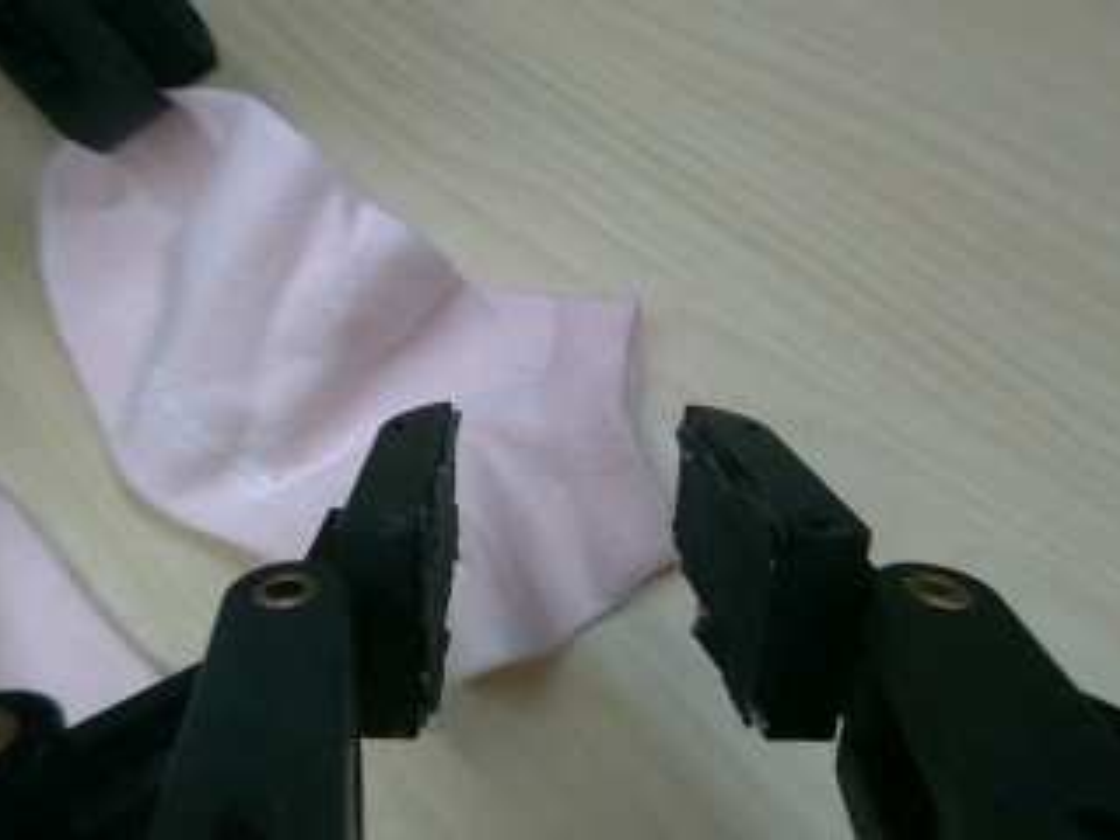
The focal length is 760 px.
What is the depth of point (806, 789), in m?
0.140
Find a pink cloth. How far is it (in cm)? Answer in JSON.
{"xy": [271, 320], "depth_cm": 16.9}
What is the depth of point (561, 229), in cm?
20.4
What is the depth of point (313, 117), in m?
0.226
